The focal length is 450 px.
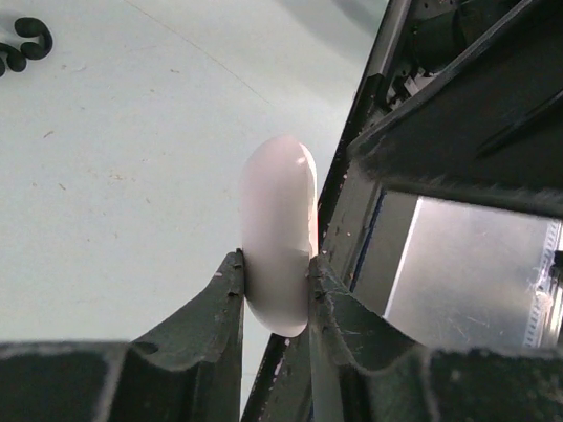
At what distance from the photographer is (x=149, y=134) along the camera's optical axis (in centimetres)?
35.6

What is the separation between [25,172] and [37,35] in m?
0.09

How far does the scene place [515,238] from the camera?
69.3 cm

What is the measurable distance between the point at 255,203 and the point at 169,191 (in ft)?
0.80

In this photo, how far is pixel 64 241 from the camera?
0.32 meters

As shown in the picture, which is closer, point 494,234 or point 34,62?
point 34,62

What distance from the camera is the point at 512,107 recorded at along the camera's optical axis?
11.6 cm

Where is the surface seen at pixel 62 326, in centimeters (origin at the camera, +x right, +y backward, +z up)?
(-15.5, -32.0, -8.2)

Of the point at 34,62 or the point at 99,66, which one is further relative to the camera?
the point at 99,66

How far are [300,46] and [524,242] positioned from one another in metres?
0.50

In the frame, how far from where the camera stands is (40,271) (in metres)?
0.31

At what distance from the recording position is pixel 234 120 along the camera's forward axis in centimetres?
40.1

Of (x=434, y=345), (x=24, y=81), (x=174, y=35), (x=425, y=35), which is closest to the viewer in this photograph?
(x=24, y=81)

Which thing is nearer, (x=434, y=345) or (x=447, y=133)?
(x=447, y=133)

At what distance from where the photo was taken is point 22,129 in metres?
0.30

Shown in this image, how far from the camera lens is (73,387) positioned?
0.03m

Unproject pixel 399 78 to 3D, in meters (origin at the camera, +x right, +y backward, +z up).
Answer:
(0.136, -0.516, 0.153)

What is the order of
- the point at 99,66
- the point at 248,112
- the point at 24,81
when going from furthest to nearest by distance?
the point at 248,112, the point at 99,66, the point at 24,81

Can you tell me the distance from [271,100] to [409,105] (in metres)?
0.31

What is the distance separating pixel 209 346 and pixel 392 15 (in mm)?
533

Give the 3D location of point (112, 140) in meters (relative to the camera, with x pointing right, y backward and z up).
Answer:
(-0.127, -0.339, 0.053)

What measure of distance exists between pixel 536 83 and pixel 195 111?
0.30m

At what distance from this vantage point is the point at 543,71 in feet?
0.37
